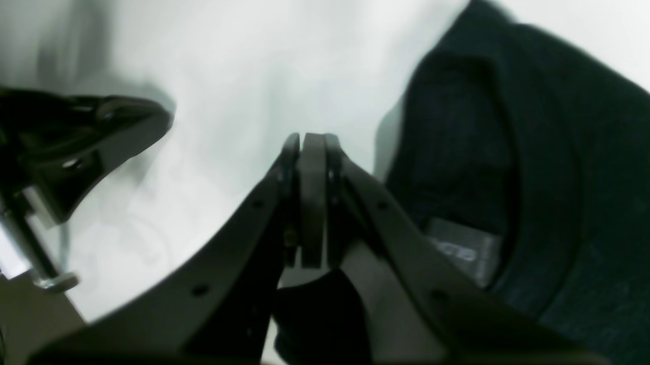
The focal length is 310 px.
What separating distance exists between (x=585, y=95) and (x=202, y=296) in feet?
0.615

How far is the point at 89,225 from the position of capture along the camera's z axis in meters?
0.246

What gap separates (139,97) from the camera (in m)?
0.230

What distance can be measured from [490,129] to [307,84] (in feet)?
0.348

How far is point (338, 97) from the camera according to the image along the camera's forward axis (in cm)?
18.3

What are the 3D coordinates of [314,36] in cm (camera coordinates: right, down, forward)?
(-0.7, -9.0, 18.9)

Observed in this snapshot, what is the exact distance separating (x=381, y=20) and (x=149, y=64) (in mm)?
172

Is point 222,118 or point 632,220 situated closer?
point 632,220

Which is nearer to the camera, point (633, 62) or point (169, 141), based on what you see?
point (633, 62)

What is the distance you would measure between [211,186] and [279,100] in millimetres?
76

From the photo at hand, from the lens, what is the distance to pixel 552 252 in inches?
6.03

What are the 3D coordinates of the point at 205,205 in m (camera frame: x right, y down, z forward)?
(-0.084, 0.016, 0.211)

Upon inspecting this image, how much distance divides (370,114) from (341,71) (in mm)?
32

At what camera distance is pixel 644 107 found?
0.143m

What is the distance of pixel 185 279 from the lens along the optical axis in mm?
59

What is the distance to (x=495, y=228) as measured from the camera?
0.530 feet

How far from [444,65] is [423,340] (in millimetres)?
155

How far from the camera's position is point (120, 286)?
0.232m

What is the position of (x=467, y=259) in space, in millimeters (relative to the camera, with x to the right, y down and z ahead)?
(75, 41, 163)

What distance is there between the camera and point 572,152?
15.2cm

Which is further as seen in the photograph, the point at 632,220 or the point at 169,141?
the point at 169,141
